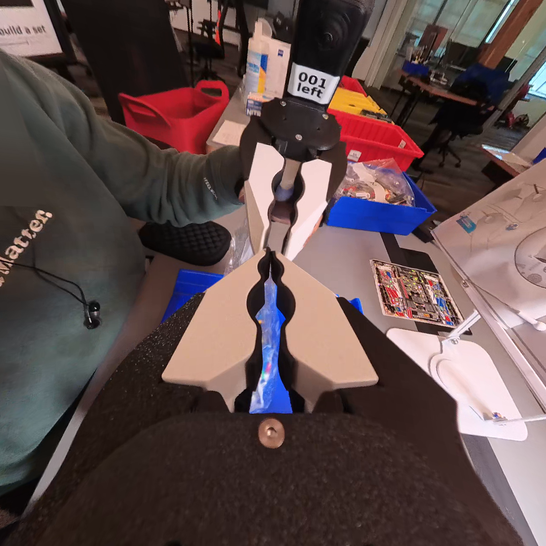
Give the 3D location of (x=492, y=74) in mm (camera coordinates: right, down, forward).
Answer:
(2739, -2477, 2853)

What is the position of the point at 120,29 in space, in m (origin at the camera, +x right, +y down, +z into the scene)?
(-0.551, -0.876, 0.825)

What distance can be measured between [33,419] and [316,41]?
1.446 ft

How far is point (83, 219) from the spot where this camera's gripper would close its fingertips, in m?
0.29

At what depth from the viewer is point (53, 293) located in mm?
261

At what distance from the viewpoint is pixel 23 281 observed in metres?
0.23

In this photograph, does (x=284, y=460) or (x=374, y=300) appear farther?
(x=374, y=300)

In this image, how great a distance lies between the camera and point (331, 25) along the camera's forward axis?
0.475ft

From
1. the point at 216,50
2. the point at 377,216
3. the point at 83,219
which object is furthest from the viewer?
the point at 216,50

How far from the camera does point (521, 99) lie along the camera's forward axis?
4.30m

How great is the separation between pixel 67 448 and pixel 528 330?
0.57 metres

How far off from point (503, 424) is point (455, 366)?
99mm

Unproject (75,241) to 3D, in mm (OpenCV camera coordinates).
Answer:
(-246, -40, 285)

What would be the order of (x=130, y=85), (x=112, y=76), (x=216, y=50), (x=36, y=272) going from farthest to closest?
(x=216, y=50), (x=130, y=85), (x=112, y=76), (x=36, y=272)

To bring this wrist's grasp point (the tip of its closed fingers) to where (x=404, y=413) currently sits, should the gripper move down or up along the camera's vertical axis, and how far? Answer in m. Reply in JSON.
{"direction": "down", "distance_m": 0.049}

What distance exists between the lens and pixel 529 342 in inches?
10.88

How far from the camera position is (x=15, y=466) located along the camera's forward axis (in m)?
0.26

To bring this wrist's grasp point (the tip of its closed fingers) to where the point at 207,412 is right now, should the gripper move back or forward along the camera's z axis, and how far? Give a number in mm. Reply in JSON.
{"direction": "back", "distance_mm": 97}

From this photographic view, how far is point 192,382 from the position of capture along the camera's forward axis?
6.3 centimetres

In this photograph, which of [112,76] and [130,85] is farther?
[130,85]

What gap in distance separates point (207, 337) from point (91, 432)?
35mm

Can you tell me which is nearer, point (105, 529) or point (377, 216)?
point (105, 529)

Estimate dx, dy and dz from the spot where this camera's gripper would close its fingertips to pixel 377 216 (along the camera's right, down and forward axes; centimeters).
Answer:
(28.3, -13.9, 46.9)

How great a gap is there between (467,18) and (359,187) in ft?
24.96

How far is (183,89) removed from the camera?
3.521 feet

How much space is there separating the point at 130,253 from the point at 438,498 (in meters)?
0.43

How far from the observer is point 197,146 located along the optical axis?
0.90 m
